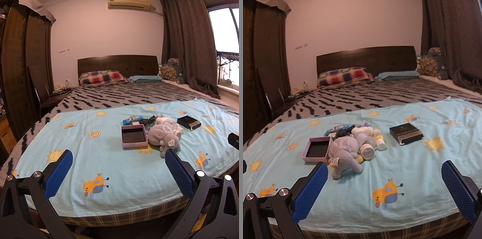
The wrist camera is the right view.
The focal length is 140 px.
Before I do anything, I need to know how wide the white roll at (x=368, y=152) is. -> about 1.4 inches
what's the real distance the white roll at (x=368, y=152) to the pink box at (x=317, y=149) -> about 5.9 inches
